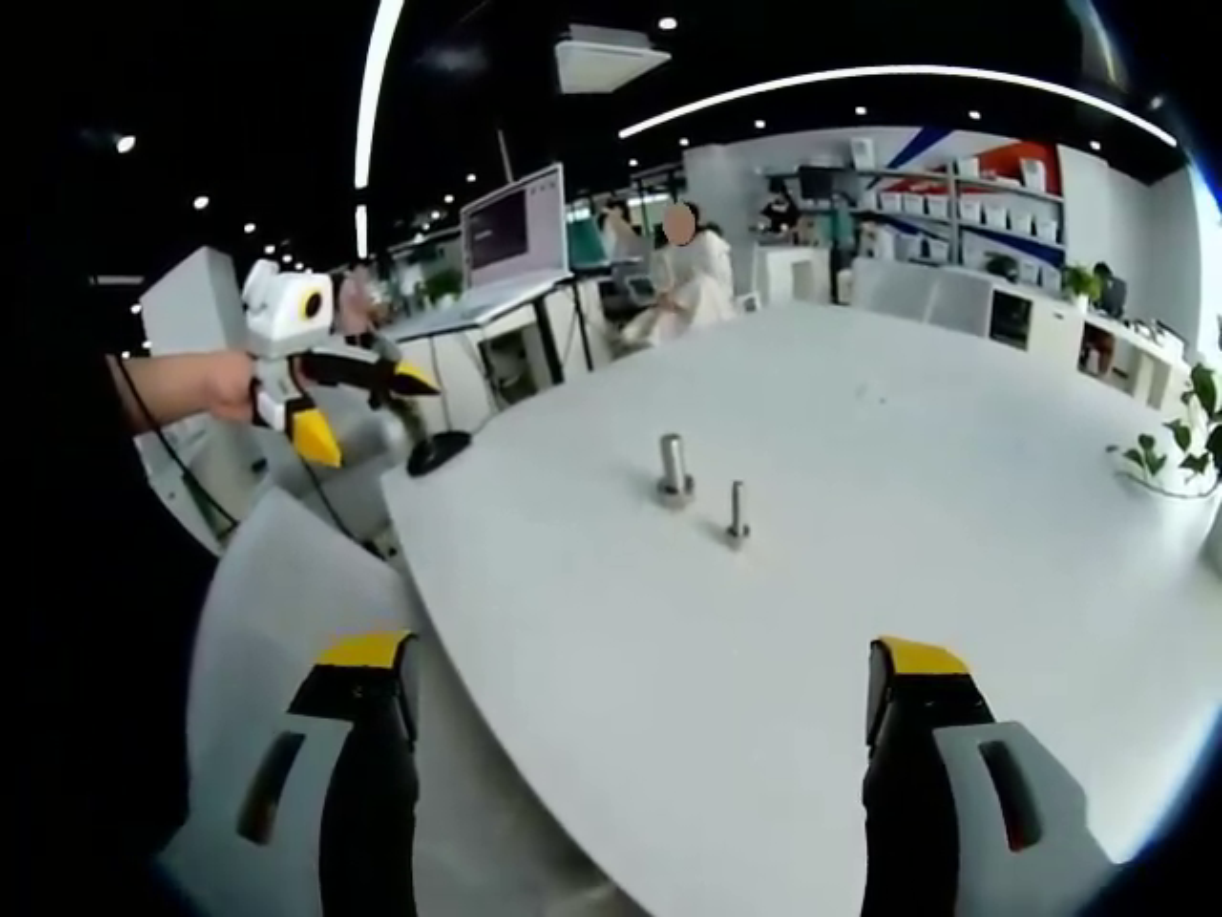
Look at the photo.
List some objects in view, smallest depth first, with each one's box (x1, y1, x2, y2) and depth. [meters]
metal bolt: [727, 481, 750, 548], 0.314 m
metal bolt: [657, 434, 695, 508], 0.365 m
green potted plant: [424, 267, 462, 304], 2.880 m
white cabinet: [752, 245, 832, 304], 3.069 m

